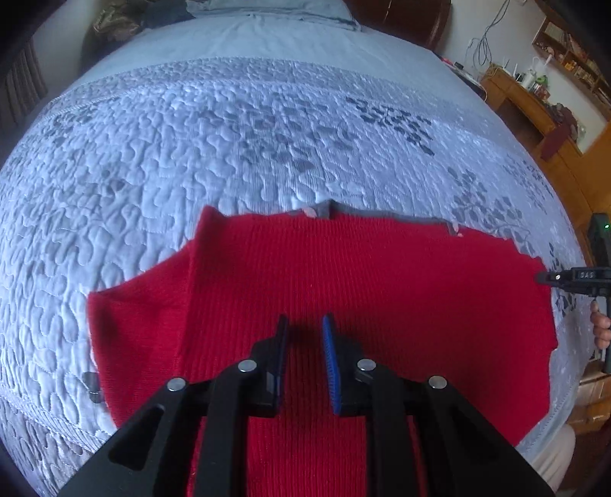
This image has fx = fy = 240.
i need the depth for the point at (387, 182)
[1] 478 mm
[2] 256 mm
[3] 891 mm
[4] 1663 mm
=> 2
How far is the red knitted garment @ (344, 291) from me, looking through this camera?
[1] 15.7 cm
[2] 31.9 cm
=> 1
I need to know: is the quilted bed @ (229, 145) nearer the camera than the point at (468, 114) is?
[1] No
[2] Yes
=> 2
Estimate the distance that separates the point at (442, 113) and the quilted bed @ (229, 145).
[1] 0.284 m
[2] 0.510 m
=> 2
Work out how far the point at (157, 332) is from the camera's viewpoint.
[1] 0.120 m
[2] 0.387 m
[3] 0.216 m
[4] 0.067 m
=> 1
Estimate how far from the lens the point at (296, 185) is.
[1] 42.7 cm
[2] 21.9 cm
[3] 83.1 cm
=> 2
